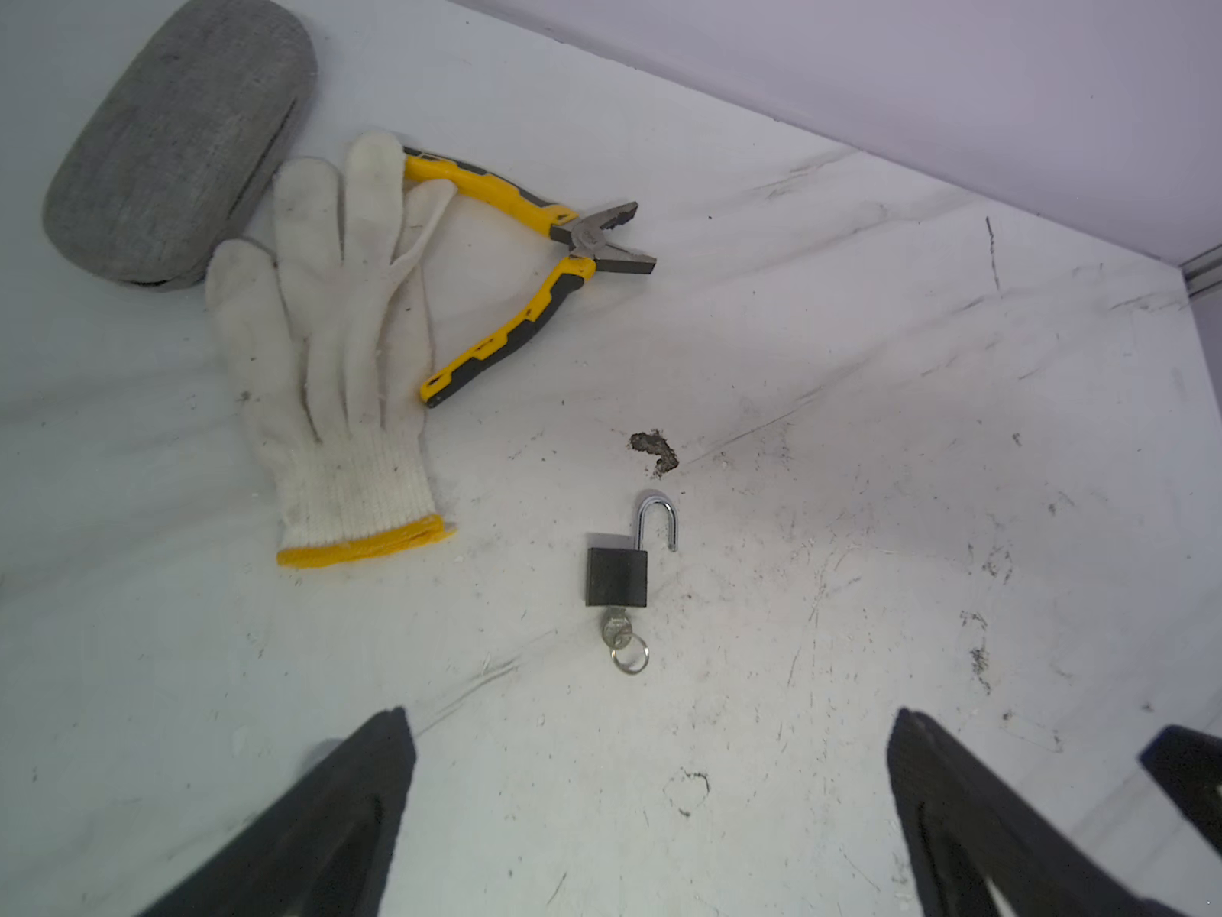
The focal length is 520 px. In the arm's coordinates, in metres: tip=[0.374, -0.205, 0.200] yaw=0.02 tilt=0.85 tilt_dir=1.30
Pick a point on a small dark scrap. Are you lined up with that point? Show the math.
Small dark scrap: at (649, 444)
Where the gripper would land if it went straight down: (534, 687)
Offset right in the picture ≈ 0.058 m
Offset up in the picture ≈ 0.124 m
Picture right, in the arm's axes = (cos(yaw), sin(yaw)) = (cos(0.02), sin(0.02)) = (1.000, 0.020)
Picture up, in the arm's axes = (-sin(yaw), cos(yaw)) = (-0.020, 1.000)
Move = offset right · picture right + offset up · picture up = 0.058 · (1.000, 0.020) + 0.124 · (-0.020, 1.000) = (0.056, 0.125) m
Target = tip + move = (0.374, -0.205) + (0.056, 0.125) = (0.430, -0.080) m
Distance to move = √(0.056² + 0.125²) = 0.137 m
Lined up (within 0.02 m)? 0.137 ≥ 0.02, so no
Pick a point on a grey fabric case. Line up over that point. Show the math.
Grey fabric case: at (176, 154)
Where the gripper would land if it went straight down: (534, 687)
Offset right in the picture ≈ -0.180 m
Offset up in the picture ≈ 0.215 m
Picture right, in the arm's axes = (cos(yaw), sin(yaw)) = (cos(0.02), sin(0.02)) = (1.000, 0.020)
Picture up, in the arm's axes = (-sin(yaw), cos(yaw)) = (-0.020, 1.000)
Move = offset right · picture right + offset up · picture up = -0.180 · (1.000, 0.020) + 0.215 · (-0.020, 1.000) = (-0.184, 0.211) m
Target = tip + move = (0.374, -0.205) + (-0.184, 0.211) = (0.190, 0.006) m
Distance to move = √((-0.184)² + 0.211²) = 0.280 m
Lined up to begin with (within 0.02 m)? 0.280 ≥ 0.02, so no
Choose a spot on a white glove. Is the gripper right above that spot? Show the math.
White glove: at (328, 354)
Where the gripper would land if it went straight down: (534, 687)
Offset right in the picture ≈ -0.109 m
Offset up in the picture ≈ 0.141 m
Picture right, in the arm's axes = (cos(yaw), sin(yaw)) = (cos(0.02), sin(0.02)) = (1.000, 0.020)
Picture up, in the arm's axes = (-sin(yaw), cos(yaw)) = (-0.020, 1.000)
Move = offset right · picture right + offset up · picture up = -0.109 · (1.000, 0.020) + 0.141 · (-0.020, 1.000) = (-0.112, 0.139) m
Target = tip + move = (0.374, -0.205) + (-0.112, 0.139) = (0.262, -0.066) m
Distance to move = √((-0.112)² + 0.139²) = 0.179 m
Lined up (within 0.02 m)? 0.179 ≥ 0.02, so no
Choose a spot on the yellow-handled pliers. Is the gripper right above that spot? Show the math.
Yellow-handled pliers: at (578, 231)
Where the gripper would land if it went straight down: (534, 687)
Offset right in the picture ≈ 0.007 m
Offset up in the picture ≈ 0.238 m
Picture right, in the arm's axes = (cos(yaw), sin(yaw)) = (cos(0.02), sin(0.02)) = (1.000, 0.020)
Picture up, in the arm's axes = (-sin(yaw), cos(yaw)) = (-0.020, 1.000)
Move = offset right · picture right + offset up · picture up = 0.007 · (1.000, 0.020) + 0.238 · (-0.020, 1.000) = (0.002, 0.238) m
Target = tip + move = (0.374, -0.205) + (0.002, 0.238) = (0.376, 0.033) m
Distance to move = √(0.002² + 0.238²) = 0.238 m
Lined up (within 0.02 m)? 0.238 ≥ 0.02, so no
